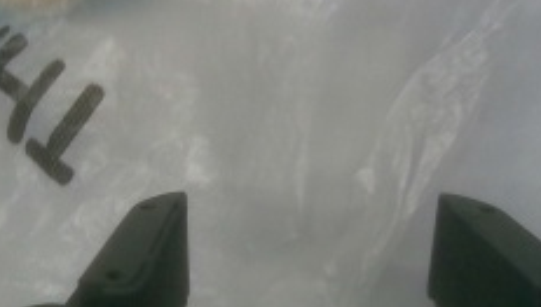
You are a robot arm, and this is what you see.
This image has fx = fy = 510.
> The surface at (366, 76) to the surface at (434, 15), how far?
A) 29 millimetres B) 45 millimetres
A) 29 millimetres
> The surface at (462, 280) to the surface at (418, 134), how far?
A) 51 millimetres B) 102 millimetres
A) 51 millimetres
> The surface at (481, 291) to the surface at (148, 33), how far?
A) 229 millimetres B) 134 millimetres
B) 134 millimetres
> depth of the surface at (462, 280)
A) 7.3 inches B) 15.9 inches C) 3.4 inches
C) 3.4 inches
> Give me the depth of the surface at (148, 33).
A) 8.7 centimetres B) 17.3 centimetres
B) 17.3 centimetres
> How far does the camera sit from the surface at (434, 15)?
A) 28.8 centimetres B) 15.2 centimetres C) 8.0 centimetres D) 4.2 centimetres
B) 15.2 centimetres
